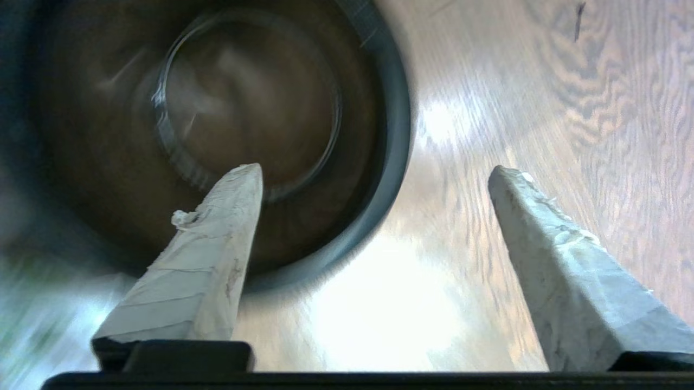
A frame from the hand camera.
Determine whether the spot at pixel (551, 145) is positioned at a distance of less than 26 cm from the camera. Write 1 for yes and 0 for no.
0

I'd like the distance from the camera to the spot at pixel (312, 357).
56.7 cm.

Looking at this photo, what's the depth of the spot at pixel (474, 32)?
49.9 cm.

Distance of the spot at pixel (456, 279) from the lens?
59.1 cm.

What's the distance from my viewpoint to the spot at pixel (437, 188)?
55.7 cm.

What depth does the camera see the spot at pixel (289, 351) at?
55.7 cm.

